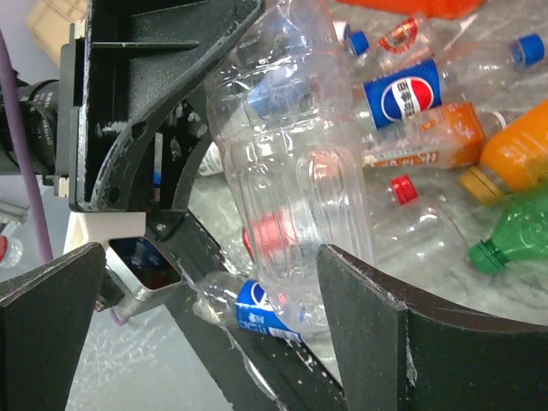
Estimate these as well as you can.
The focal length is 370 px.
**farther from the fingertips — the green bottle at pixel x=537, y=233 or the Pepsi bottle at pixel x=479, y=68?**
The Pepsi bottle.

**is the orange juice bottle at pixel x=534, y=149 right of the gripper?**
Yes.

**Vertical direction only, in the image: which way is the orange juice bottle at pixel x=534, y=149 from the green bottle at pixel x=537, y=233, up or down?**
Up.

